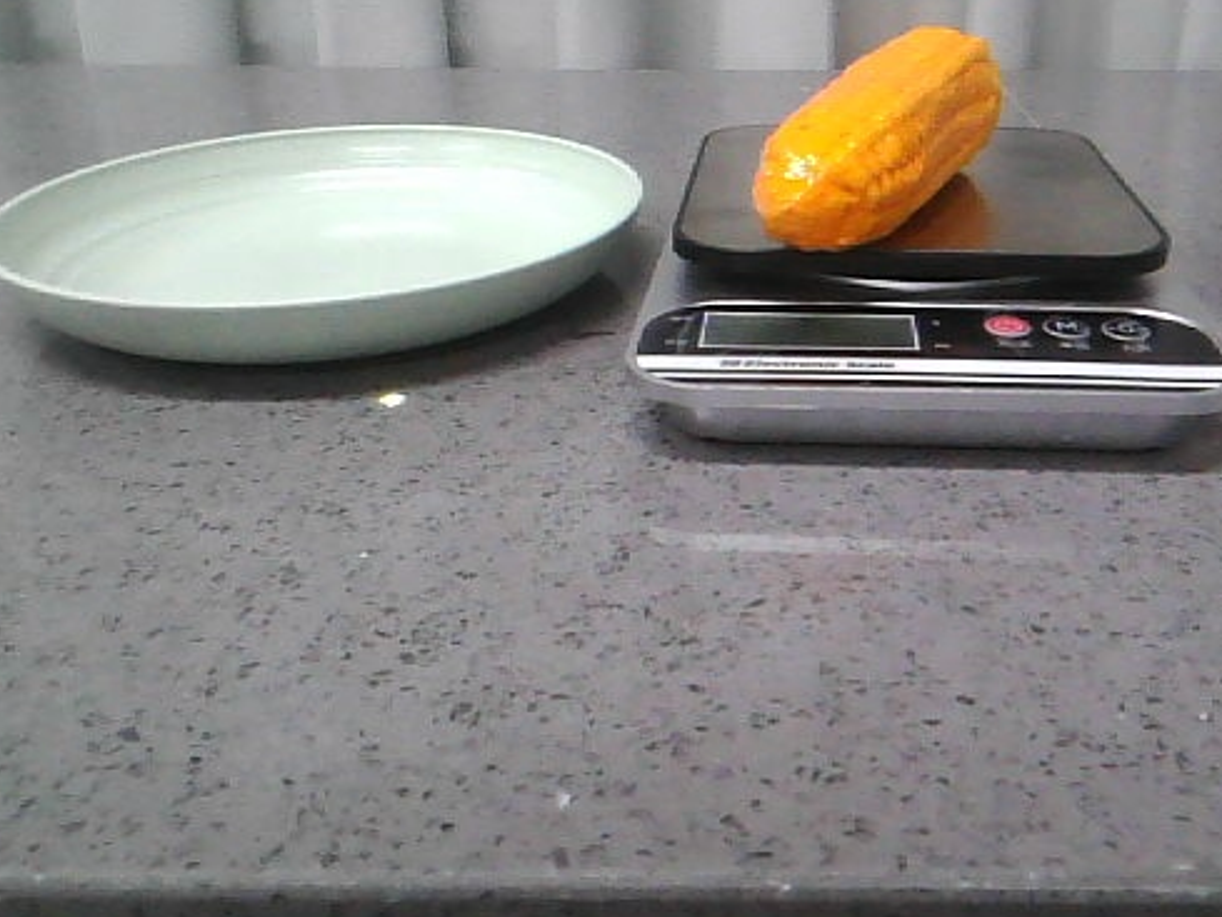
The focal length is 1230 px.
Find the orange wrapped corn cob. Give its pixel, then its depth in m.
(880, 131), 0.310 m
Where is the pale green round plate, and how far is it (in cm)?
(166, 251), 42.5 cm
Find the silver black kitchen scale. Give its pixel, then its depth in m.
(920, 268), 0.323 m
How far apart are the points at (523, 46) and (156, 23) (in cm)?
22.3
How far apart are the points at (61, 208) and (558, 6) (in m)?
0.413
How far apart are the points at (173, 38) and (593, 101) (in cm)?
26.3
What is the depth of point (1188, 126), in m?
0.775
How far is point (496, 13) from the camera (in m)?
0.800
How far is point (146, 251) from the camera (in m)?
0.424
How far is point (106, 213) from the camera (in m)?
0.424
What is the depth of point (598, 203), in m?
0.442
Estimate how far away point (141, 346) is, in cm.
31.5
